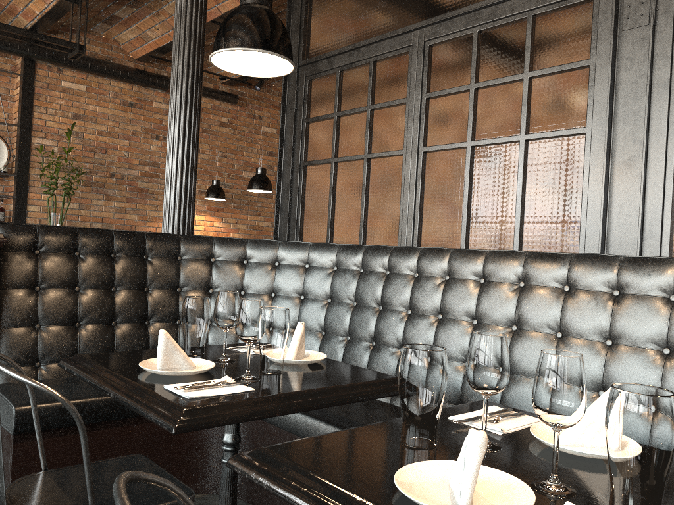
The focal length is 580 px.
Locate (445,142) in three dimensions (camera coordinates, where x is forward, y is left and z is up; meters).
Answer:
(3.18, -0.59, 0.60)

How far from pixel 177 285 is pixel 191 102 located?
1.25m

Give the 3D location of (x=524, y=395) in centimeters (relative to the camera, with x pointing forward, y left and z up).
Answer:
(215, -69, -53)

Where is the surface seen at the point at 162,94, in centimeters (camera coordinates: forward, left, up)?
(778, 233, 211)

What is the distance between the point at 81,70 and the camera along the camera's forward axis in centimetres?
690

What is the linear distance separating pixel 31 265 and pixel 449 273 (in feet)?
6.29

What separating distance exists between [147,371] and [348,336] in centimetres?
130

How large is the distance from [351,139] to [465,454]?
9.88ft

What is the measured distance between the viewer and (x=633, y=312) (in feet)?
6.39

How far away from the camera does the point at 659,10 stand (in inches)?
93.1

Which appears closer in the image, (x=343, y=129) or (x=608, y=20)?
(x=608, y=20)

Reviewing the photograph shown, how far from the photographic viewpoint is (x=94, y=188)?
285 inches

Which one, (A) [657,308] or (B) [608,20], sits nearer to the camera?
(A) [657,308]

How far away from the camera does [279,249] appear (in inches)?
128

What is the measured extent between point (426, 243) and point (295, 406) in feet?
5.99

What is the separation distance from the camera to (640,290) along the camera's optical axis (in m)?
1.95

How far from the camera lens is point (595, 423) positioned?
1293 millimetres

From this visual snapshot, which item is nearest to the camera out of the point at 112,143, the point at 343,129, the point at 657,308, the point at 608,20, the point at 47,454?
the point at 657,308

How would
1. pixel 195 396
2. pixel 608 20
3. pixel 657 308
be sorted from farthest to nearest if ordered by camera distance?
1. pixel 608 20
2. pixel 657 308
3. pixel 195 396

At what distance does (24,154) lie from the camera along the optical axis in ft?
22.0

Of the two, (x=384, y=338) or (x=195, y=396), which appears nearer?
(x=195, y=396)

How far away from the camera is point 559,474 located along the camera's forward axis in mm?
1119

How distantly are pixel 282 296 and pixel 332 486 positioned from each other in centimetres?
221
